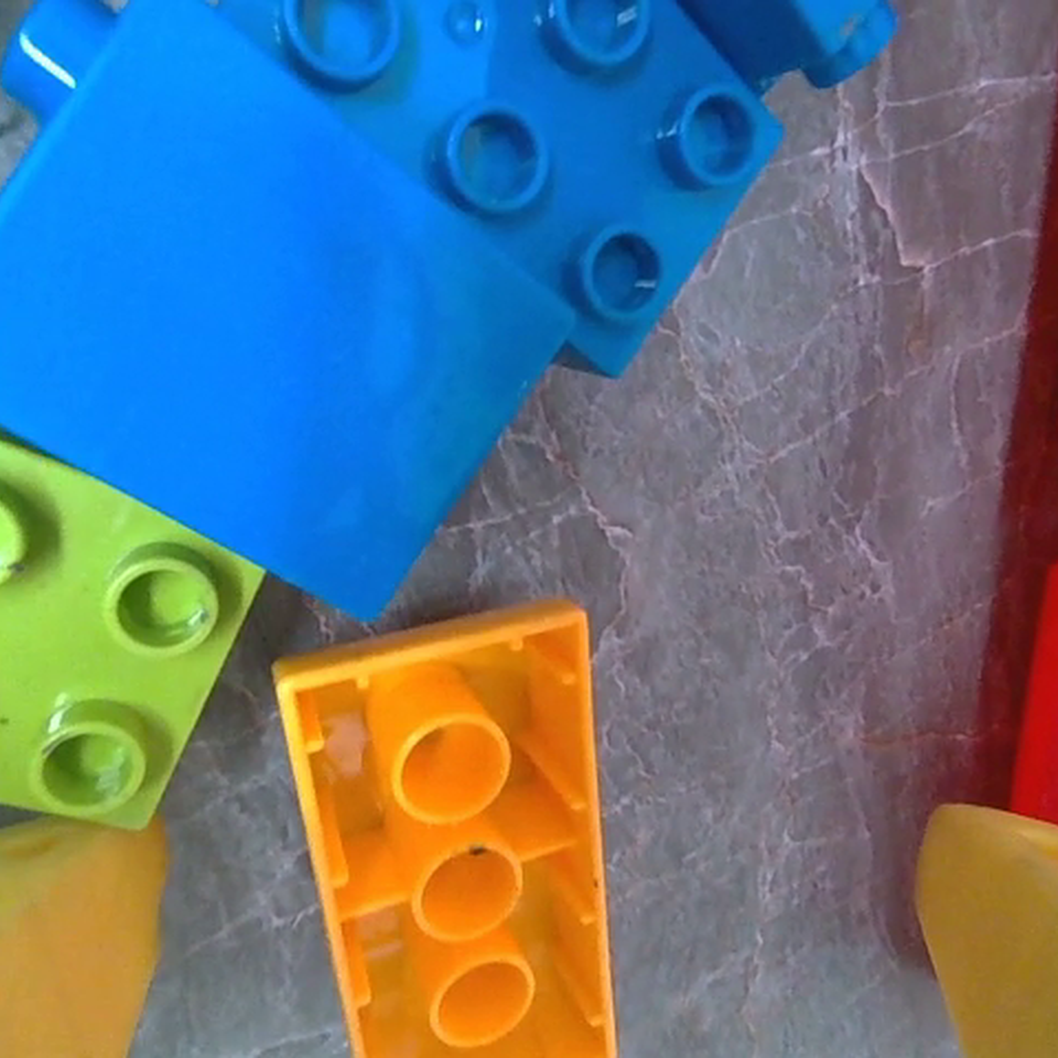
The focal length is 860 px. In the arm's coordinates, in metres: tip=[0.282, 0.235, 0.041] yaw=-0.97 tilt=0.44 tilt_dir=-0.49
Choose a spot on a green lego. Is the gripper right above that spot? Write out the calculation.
Green lego: at (34, 629)
Where the gripper would land: (525, 813)
Error right in the picture ≈ -0.046 m
Error up in the picture ≈ 0.030 m
Picture right, in the arm's axes = (cos(yaw), sin(yaw)) = (cos(-0.97), sin(-0.97)) = (0.565, -0.825)
Picture up, in the arm's axes = (-sin(yaw), cos(yaw)) = (0.825, 0.565)
Move = error right × picture right + error up × picture up = -0.046 × (0.565, -0.825) + 0.030 × (0.825, 0.565) = (-0.001, 0.055) m
Goal = tip + move = (0.282, 0.235) + (-0.001, 0.055) = (0.281, 0.290) m
Length of the move = √((-0.001)² + 0.055²) = 0.055 m
Lined up (within 0.02 m)? 0.055 ≥ 0.02, so no
